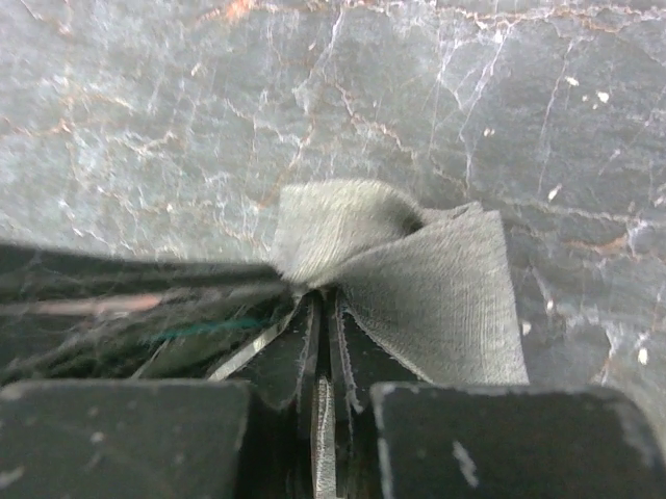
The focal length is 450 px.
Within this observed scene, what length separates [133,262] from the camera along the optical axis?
0.10 meters

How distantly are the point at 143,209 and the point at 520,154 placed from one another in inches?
7.42

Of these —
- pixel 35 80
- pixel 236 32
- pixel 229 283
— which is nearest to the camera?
pixel 229 283

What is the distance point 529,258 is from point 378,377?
0.286 ft

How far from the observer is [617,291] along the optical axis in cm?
13.1

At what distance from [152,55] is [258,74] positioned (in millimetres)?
82

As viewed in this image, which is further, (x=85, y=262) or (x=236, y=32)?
(x=236, y=32)

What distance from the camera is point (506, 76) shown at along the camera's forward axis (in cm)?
15.3

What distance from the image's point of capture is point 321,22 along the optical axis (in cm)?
19.3

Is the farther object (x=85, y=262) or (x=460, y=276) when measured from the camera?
(x=460, y=276)

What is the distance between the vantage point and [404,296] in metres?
0.14

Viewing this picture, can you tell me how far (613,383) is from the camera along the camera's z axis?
0.426 ft

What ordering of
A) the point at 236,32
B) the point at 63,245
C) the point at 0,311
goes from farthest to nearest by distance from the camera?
the point at 63,245 > the point at 236,32 > the point at 0,311

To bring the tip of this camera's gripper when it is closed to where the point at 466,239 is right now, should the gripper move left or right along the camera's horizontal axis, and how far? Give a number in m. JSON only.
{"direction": "right", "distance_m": 0.044}

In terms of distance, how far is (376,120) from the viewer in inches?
6.92

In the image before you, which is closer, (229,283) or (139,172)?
(229,283)

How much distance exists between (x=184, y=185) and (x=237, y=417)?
0.671 ft

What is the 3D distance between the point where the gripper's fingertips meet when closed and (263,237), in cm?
6.0

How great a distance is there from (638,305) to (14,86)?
40.0 centimetres

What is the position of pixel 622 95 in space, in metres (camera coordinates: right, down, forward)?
(0.088, -0.047, 0.135)

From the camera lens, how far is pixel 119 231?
24.9 cm

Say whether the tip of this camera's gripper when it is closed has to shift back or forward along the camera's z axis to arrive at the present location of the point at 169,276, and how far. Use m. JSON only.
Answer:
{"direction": "back", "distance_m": 0.047}

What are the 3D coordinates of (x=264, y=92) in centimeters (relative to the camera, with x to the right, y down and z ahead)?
(-3.1, -7.2, 20.5)

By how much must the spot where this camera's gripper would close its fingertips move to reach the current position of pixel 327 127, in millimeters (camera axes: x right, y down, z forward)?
(0, -68, 37)

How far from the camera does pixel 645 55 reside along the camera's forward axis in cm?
13.3

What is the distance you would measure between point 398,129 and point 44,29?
28.7 cm

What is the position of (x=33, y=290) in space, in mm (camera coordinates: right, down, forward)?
(-55, 8, 82)
